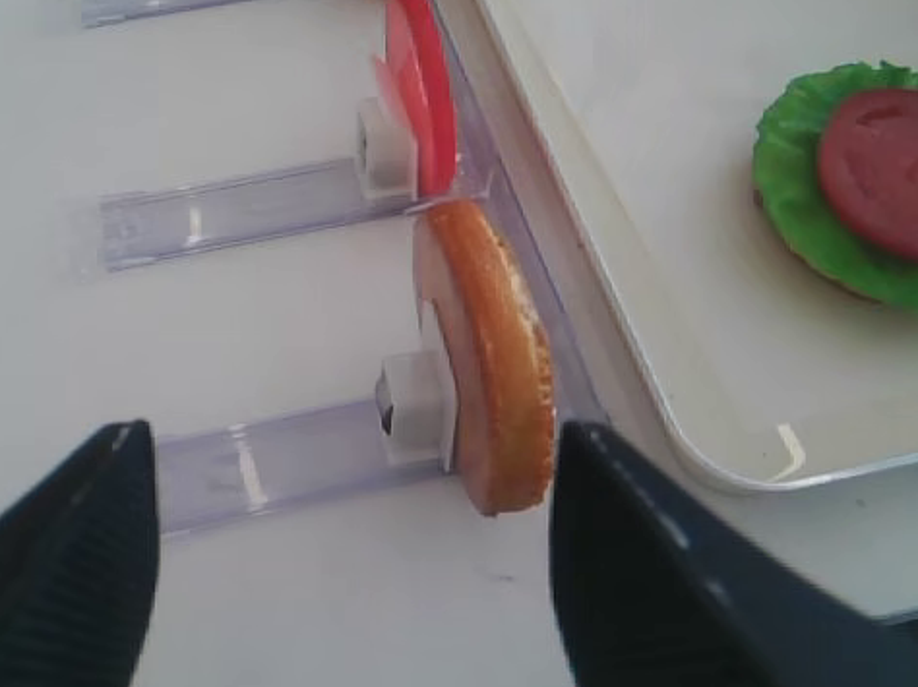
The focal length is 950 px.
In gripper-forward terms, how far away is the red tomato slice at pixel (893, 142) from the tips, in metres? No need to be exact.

Still 0.25 metres.

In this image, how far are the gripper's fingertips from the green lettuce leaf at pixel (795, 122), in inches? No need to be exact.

I estimate 13 inches.

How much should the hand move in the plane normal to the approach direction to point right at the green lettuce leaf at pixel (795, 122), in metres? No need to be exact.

Go 0.18 metres to the right and 0.03 metres down.

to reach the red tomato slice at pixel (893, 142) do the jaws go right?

Yes.

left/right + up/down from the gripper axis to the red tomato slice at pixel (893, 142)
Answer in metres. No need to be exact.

The sideways and vertical offset from the gripper's axis to the red tomato slice at pixel (893, 142) is 0.21 metres to the right and 0.03 metres down.

